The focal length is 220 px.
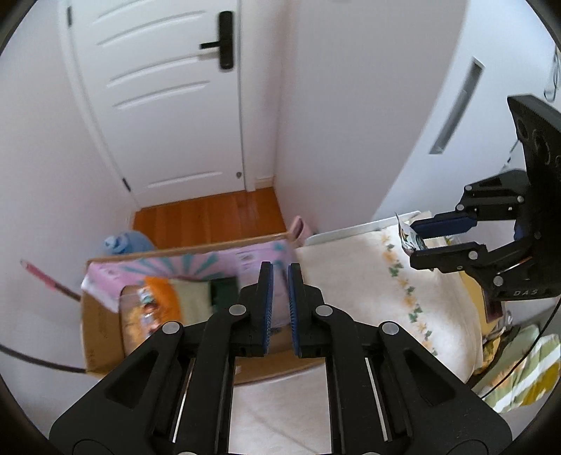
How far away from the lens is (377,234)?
0.40 m

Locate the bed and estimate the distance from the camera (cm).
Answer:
(351, 280), 34.7 cm

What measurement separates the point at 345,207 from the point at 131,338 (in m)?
0.55

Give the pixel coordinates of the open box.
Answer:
(102, 329)

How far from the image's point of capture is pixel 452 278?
308mm

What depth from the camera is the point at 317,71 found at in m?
0.51

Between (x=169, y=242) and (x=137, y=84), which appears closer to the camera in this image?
(x=137, y=84)

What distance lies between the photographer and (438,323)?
0.29 meters

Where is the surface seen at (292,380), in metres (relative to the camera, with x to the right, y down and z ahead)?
(0.017, 0.241, 0.244)

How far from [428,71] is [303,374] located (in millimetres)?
470

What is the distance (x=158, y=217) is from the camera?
4.042 feet

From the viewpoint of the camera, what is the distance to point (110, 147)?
0.83m

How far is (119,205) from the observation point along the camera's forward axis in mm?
1033

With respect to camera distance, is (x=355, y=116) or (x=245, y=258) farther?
(x=355, y=116)

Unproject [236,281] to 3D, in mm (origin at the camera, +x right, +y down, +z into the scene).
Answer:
(-68, 103, 314)

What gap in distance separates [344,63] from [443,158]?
0.962 feet

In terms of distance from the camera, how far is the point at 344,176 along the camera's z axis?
0.52m

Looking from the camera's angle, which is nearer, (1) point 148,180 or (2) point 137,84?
(2) point 137,84

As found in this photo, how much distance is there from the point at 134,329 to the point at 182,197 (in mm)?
1185
